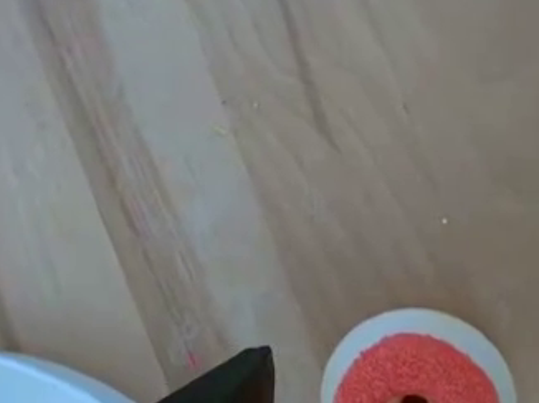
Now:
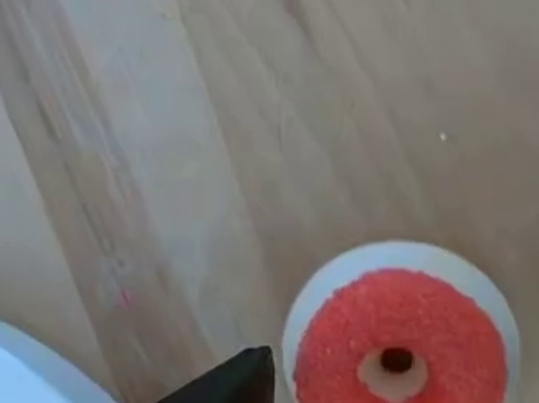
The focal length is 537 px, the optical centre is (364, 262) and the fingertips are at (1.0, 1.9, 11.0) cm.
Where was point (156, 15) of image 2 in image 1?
[213, 133]
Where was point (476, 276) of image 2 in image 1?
[475, 336]
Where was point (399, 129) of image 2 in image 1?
[408, 216]
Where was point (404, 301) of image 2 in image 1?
[415, 359]
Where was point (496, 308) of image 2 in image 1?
[491, 363]
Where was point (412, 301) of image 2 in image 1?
[422, 358]
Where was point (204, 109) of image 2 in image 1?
[252, 205]
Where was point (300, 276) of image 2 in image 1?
[332, 339]
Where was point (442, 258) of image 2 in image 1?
[445, 322]
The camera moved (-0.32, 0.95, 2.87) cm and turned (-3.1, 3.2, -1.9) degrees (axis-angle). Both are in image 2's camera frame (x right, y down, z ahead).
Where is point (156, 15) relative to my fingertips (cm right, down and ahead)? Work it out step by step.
Match in image 1: (213, 133)
Lens distortion: small
Without the rotation = (213, 133) rotated by (3.1, -3.2, 1.9) degrees = (183, 94)
Parallax in y = 94 - 15 = 79 px
Pixels from centre = 94 - 262 = -168 px
Depth = (focal length * move down - pixels from centre * move ahead) / parallax = (537 * 0.95 - (-168) * 2.87) / 79 = (510.15 - (-482.16)) / 79 = 992.31 / 79 = 12.6 cm
Right of the camera = (x - centre x) * depth / focal length = (156 - 364) * 12.6 / 537 = -4.9 cm
Down from the camera = (y - centre y) * depth / focal length = (15 - 262) * 12.6 / 537 = -5.8 cm
From the fingertips = (right, down, depth) - fingertips = (-4.9, -5.8, 12.6) - (1.0, 1.9, 11.0) = (-5.9, -7.7, 1.6) cm
Is that point where the fingertips would close? no
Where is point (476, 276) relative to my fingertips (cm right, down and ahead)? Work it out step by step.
Match in image 1: (475, 336)
Lens distortion: small
Without the rotation = (475, 336) rotated by (3.1, -3.2, 1.9) degrees = (441, 309)
Parallax in x = 441 - 476 = -35 px
Pixels from centre = 441 - 364 = 77 px
Depth = (focal length * move right - pixels from centre * move ahead) / parallax = (537 * (-0.32) - 77 * 2.87) / (-35) = (-171.84 - 220.99) / (-35) = -392.83 / (-35) = 11.2 cm
Right of the camera = (x - centre x) * depth / focal length = (476 - 364) * 11.2 / 537 = 2.3 cm
Down from the camera = (y - centre y) * depth / focal length = (276 - 262) * 11.2 / 537 = 0.3 cm
From the fingertips = (right, down, depth) - fingertips = (2.3, 0.3, 11.2) - (1.0, 1.9, 11.0) = (1.3, -1.6, 0.2) cm
Is that point where the fingertips would close? maybe
